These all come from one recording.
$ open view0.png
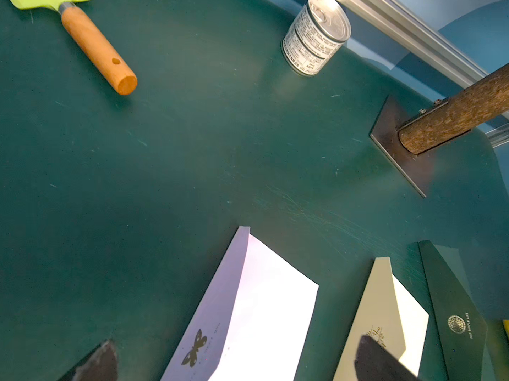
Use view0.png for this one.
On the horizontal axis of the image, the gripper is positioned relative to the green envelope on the left.
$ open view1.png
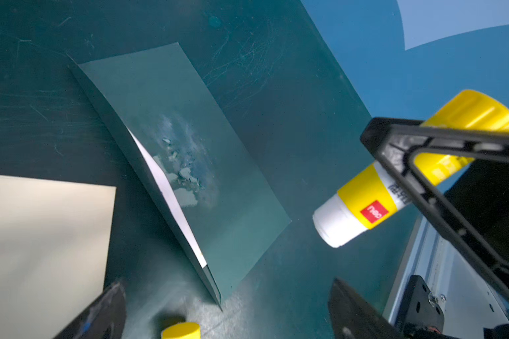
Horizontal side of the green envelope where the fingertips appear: right
